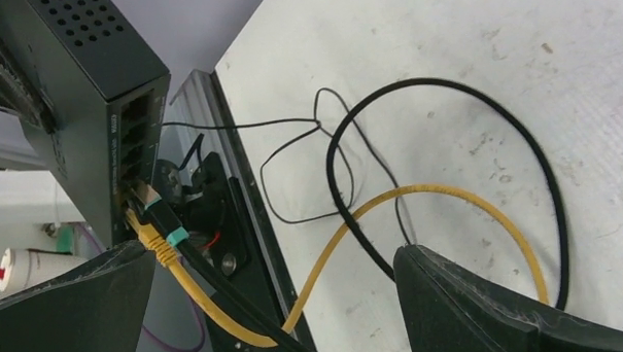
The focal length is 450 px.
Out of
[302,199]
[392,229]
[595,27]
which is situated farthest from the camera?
[302,199]

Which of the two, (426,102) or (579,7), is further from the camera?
(426,102)

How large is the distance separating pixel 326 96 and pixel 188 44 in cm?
32.1

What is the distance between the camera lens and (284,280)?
0.537 metres

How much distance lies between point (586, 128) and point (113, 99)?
345 mm

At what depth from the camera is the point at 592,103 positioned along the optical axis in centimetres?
35.3

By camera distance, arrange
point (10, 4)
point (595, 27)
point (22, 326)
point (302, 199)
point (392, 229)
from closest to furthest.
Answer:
1. point (22, 326)
2. point (10, 4)
3. point (595, 27)
4. point (392, 229)
5. point (302, 199)

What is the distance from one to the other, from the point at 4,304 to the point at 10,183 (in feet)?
1.570

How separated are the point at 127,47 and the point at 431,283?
0.390ft

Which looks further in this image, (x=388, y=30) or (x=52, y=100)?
(x=388, y=30)

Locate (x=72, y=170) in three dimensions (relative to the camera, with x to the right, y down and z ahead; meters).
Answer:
(-0.119, -0.003, 0.215)

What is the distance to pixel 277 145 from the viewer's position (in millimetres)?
601

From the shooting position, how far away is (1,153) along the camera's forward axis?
0.728 meters

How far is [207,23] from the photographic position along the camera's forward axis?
732 millimetres

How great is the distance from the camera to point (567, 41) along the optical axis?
37.6 cm

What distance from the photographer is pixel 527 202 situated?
0.368 metres

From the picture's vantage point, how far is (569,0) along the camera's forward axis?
38.1 centimetres

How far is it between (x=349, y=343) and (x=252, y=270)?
172 millimetres

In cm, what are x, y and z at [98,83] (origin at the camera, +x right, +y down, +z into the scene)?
(-6.6, -2.9, 13.5)

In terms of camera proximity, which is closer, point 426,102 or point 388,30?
point 426,102

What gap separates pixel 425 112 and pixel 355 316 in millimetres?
216

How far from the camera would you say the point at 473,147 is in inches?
16.16

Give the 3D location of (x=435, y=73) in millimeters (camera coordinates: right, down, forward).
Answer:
(121, -101, 455)
